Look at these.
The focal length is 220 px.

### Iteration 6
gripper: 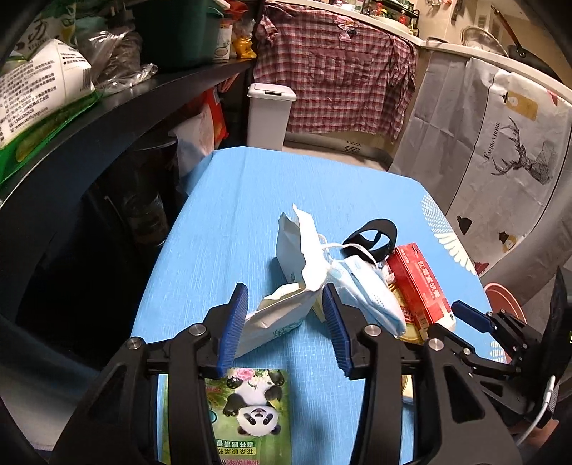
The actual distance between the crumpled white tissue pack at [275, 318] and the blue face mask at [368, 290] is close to 7.6 cm.
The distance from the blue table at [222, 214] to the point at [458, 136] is 82.4 cm.
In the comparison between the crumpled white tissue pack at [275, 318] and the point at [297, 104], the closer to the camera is the crumpled white tissue pack at [275, 318].

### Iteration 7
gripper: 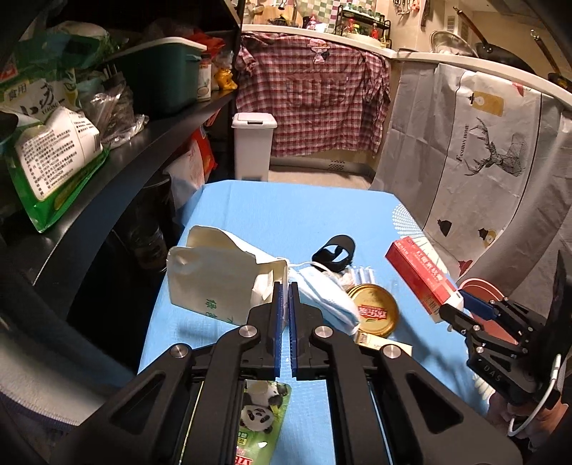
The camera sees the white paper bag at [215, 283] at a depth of 14.8 cm.

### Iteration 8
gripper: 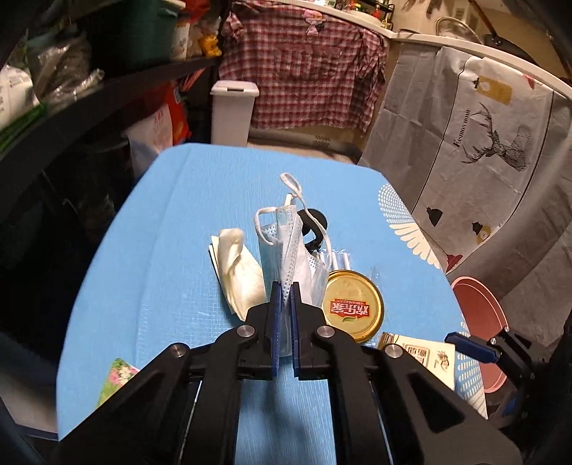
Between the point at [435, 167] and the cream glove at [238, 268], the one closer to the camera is the cream glove at [238, 268].
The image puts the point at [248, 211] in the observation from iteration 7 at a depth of 39.4 cm.
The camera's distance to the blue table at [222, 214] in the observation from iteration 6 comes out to 26.6 cm.
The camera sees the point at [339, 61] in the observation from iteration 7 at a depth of 84.0 cm.
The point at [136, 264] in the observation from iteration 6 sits 33.6 cm from the camera.
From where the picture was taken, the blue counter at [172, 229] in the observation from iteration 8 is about 22.9 cm away.
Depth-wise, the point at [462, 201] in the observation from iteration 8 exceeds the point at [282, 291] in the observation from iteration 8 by 36.4 cm.
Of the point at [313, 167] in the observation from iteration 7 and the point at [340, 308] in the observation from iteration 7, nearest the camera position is the point at [340, 308] in the observation from iteration 7.
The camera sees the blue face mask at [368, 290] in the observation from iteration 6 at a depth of 15.1 cm.
